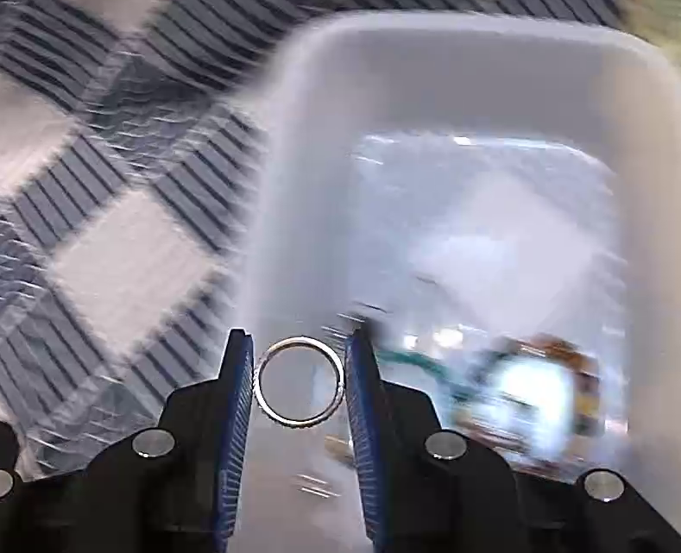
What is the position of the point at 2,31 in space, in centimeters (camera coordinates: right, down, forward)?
(-20.2, -14.2, 24.5)

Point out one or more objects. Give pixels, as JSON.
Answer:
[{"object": "silver ring", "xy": [299, 381]}]

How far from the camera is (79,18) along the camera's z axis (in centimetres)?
25.0

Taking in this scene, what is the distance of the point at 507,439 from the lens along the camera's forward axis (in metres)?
0.234

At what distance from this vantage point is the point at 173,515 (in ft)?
0.228

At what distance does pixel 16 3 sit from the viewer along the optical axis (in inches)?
9.14

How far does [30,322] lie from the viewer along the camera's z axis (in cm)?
26.6

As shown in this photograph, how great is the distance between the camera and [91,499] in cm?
6.6

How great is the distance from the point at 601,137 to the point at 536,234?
0.070m

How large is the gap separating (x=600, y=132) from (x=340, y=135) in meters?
0.149

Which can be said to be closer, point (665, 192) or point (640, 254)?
point (665, 192)

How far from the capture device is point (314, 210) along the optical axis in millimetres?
252

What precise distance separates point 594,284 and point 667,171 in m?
0.070

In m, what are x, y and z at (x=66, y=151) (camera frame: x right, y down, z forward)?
(-0.177, -0.078, 0.304)

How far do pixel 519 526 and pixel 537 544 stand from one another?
1.1 centimetres

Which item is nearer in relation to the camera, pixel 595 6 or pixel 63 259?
pixel 595 6

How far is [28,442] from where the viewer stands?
242 millimetres

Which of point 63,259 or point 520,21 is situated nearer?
point 520,21
